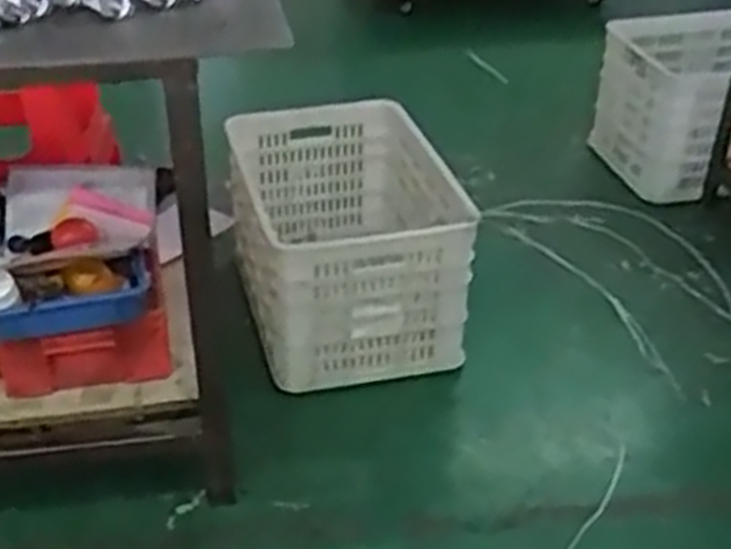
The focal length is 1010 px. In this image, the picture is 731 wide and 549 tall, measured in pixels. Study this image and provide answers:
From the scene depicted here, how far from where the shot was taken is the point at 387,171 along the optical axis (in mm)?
2005

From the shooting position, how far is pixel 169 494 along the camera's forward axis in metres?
1.475

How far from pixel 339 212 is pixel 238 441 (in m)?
0.627

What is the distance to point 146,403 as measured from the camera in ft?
4.788

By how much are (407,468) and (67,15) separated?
830 mm

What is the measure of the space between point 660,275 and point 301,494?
0.708 metres

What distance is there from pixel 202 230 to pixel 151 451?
0.373 meters

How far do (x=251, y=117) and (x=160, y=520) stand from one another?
0.765 m

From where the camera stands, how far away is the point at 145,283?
1.397 m

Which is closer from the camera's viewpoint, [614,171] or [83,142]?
[83,142]

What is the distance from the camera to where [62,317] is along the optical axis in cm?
138.4

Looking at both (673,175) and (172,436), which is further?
(673,175)

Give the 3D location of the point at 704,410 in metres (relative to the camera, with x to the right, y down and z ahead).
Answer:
(0.584, 0.237, 1.797)

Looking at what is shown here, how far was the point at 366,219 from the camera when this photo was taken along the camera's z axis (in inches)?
79.90

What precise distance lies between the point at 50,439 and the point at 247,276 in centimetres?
49.0

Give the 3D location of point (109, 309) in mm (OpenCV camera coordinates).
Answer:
(-356, 48, 1380)

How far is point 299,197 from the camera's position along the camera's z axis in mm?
2002

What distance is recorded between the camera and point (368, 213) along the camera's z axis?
2.049 metres

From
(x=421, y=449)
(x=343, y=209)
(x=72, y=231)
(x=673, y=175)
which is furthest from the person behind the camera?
(x=673, y=175)

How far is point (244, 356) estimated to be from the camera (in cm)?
165.3

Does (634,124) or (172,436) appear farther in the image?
(634,124)

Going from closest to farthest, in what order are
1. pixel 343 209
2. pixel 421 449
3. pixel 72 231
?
pixel 72 231
pixel 421 449
pixel 343 209

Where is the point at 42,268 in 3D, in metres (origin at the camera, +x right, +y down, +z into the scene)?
(-0.453, -0.009, 1.390)
